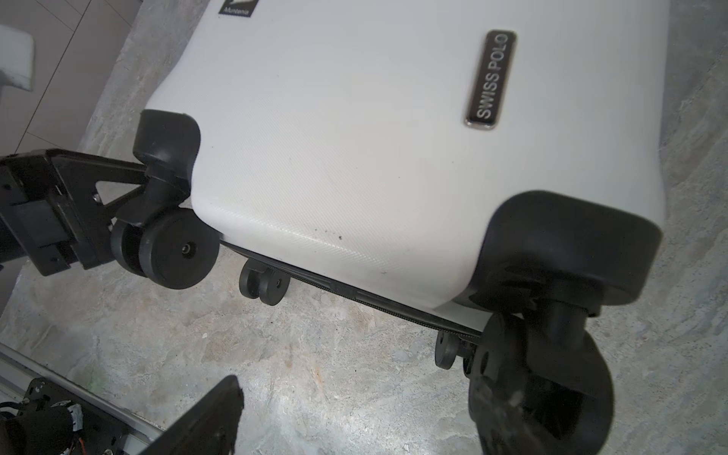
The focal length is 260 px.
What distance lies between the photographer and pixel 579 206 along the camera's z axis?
0.332 ft

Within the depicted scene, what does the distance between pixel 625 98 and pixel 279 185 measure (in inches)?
6.36

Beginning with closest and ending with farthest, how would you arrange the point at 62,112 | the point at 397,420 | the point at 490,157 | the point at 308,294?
the point at 490,157, the point at 397,420, the point at 308,294, the point at 62,112

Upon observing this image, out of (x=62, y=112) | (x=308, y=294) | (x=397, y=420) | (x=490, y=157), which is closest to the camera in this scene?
(x=490, y=157)

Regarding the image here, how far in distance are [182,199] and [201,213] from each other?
0.034m

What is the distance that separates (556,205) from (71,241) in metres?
0.302

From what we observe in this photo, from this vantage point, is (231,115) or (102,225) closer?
(231,115)

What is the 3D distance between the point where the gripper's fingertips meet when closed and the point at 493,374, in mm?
64

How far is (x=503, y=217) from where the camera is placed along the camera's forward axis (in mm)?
108

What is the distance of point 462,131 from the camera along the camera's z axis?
119 mm

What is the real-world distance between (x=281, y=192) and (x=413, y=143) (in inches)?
2.77

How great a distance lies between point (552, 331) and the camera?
10.5 centimetres

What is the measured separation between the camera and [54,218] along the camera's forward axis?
176 millimetres

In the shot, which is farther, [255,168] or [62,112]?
[62,112]

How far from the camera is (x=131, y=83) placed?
0.530m

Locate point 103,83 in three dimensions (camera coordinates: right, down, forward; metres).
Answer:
(-0.577, -0.355, 0.597)

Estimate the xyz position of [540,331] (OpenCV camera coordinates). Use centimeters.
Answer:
(8.0, 3.4, 10.7)

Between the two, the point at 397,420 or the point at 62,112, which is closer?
the point at 397,420

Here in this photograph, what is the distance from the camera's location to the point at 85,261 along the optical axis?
0.194 m

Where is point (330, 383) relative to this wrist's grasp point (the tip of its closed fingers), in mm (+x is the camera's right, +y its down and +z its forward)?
(-25, 116, 235)

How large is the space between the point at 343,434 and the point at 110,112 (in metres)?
0.711

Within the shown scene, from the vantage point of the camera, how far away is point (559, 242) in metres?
0.101

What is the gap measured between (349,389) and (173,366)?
267 mm

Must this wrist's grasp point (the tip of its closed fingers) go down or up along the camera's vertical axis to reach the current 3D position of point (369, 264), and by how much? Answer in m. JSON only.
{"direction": "up", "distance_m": 0.041}

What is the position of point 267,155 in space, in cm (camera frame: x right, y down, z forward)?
(-4.6, -4.6, 14.1)

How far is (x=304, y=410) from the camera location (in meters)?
0.329

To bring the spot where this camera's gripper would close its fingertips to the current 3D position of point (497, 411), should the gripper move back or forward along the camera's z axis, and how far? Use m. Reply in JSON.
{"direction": "back", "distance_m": 0.019}
